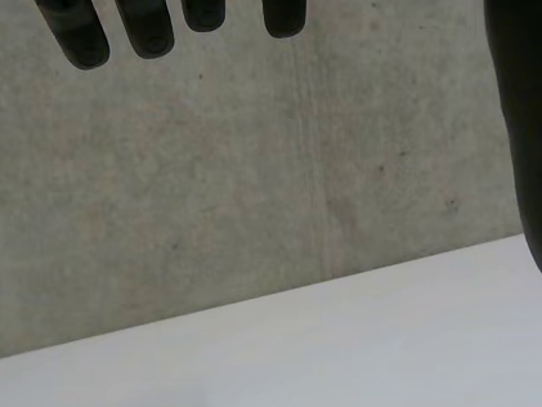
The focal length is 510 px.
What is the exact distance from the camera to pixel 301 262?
29.16 inches

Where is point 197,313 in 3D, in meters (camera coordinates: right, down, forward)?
(-0.101, 0.153, 0.718)

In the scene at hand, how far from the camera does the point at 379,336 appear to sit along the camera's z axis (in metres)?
0.59

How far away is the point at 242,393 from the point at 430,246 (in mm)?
391

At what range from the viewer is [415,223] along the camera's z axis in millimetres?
765

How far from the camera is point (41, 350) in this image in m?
0.68

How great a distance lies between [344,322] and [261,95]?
0.31 metres

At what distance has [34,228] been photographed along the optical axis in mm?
654

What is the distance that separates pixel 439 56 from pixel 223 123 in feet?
1.07

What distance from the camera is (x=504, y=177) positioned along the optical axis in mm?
777

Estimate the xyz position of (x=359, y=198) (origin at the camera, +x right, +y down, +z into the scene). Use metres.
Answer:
(0.131, -0.007, 0.736)

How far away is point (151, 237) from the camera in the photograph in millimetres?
687

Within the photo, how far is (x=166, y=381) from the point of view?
0.58 m

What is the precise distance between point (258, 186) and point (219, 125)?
0.10m

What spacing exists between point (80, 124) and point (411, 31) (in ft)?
1.51

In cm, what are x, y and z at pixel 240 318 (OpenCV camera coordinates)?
(-4.0, 15.4, 68.5)

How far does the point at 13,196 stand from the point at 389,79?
518 millimetres

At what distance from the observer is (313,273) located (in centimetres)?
74.8
